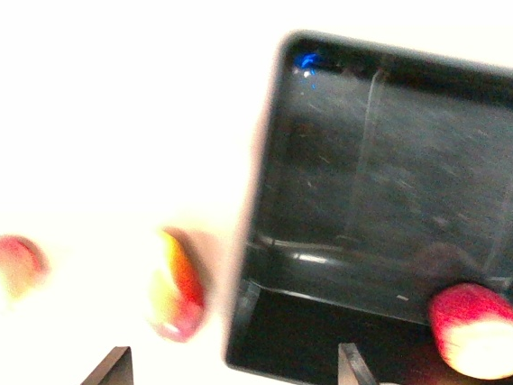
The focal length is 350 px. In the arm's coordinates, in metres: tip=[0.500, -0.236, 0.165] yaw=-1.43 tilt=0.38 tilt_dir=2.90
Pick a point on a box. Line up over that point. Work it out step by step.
Box: at (266, 216)
Going straight down, the gripper lands at: (276, 205)
Error right in the image ≈ -0.009 m
Error up in the image ≈ -0.012 m
Image right, in the arm's axes = (cos(yaw), sin(yaw)) = (cos(-1.43), sin(-1.43)) = (0.140, -0.990)
Image up, in the arm's axes = (-sin(yaw), cos(yaw)) = (0.990, 0.140)
Move = error right × image right + error up × image up = -0.009 × (0.140, -0.990) + (-0.012) × (0.990, 0.140) = (-0.013, 0.007) m
Goal = tip + move = (0.500, -0.236) + (-0.013, 0.007) = (0.487, -0.229) m
Length of the move = √((-0.013)² + 0.007²) = 0.015 m
Lined up to begin with (within 0.02 m)? 0.015 < 0.02, so yes
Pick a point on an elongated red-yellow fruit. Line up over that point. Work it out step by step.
Elongated red-yellow fruit: at (175, 284)
Going straight down, the gripper lands at: (276, 205)
Error right in the image ≈ -0.090 m
Error up in the image ≈ -0.067 m
Image right, in the arm's axes = (cos(yaw), sin(yaw)) = (cos(-1.43), sin(-1.43)) = (0.140, -0.990)
Image up, in the arm's axes = (-sin(yaw), cos(yaw)) = (0.990, 0.140)
Move = error right × image right + error up × image up = -0.090 × (0.140, -0.990) + (-0.067) × (0.990, 0.140) = (-0.079, 0.080) m
Goal = tip + move = (0.500, -0.236) + (-0.079, 0.080) = (0.421, -0.156) m
Length of the move = √((-0.079)² + 0.080²) = 0.112 m
Lined up to begin with (within 0.02 m)? 0.112 ≥ 0.02, so no
